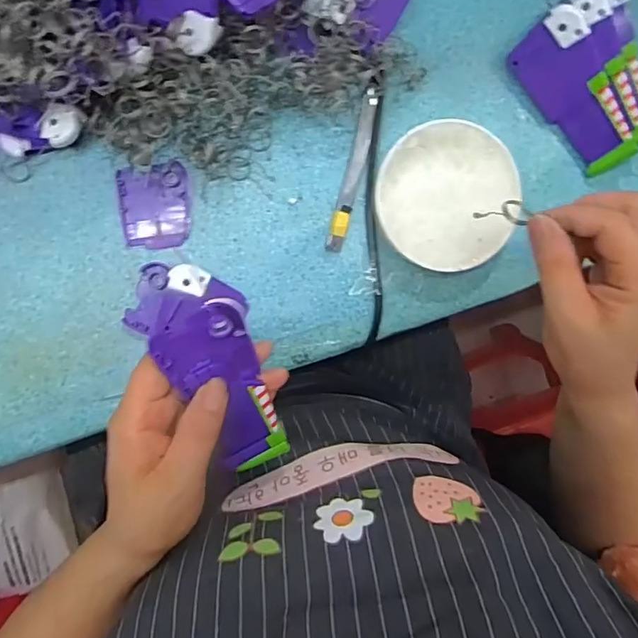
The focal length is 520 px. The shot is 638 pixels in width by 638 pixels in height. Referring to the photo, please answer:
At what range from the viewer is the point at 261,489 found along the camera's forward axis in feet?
1.21

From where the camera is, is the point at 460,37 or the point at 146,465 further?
the point at 460,37

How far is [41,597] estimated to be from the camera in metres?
0.34

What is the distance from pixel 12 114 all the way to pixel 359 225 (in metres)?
0.25

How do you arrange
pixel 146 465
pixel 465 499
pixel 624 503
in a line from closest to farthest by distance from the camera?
pixel 146 465
pixel 465 499
pixel 624 503

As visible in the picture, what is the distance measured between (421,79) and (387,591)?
1.135 feet

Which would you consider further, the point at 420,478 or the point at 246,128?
the point at 246,128

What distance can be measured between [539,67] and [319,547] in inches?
14.39

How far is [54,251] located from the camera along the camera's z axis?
37.7cm

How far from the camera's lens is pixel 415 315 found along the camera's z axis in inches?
16.15

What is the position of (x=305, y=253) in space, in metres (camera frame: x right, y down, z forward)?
(-0.011, -0.051, 0.395)

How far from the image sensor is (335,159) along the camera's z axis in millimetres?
392

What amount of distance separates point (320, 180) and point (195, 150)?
9.4 centimetres

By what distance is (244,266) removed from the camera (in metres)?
0.39

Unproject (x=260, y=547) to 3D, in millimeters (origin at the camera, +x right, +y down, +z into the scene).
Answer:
(-33, 130, 295)

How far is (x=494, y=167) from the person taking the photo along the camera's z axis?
38.3 centimetres

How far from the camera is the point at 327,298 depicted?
0.40 m

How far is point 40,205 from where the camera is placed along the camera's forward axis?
1.228ft

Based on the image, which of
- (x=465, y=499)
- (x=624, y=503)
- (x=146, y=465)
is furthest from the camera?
(x=624, y=503)

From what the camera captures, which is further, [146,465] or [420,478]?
[420,478]

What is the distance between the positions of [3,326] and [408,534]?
12.47 inches

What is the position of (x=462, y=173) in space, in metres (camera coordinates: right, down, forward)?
(0.108, -0.109, 0.385)

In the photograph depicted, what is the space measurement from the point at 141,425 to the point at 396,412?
25.3 cm
